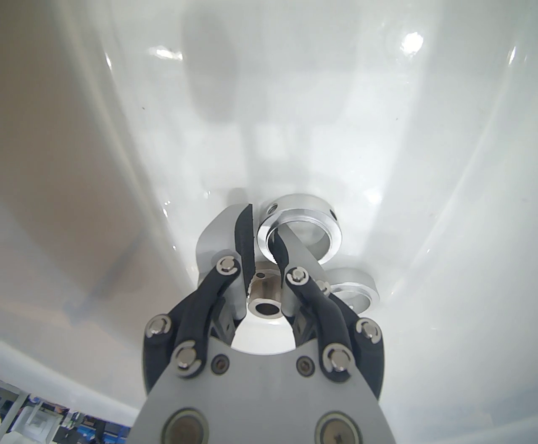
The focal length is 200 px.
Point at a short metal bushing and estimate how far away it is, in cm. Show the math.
Pixel: (263, 303)
Endpoints: (262, 261), (265, 319)
Apparent span = √((265 - 262)² + (319 - 261)²) = 58 px
True span ≈ 4.6 cm
Depth = focal length · true span / apparent span = 200 · 4.6 / 58 = 15.9 cm
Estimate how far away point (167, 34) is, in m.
0.07
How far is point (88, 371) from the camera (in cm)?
8.6
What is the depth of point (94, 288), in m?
0.09
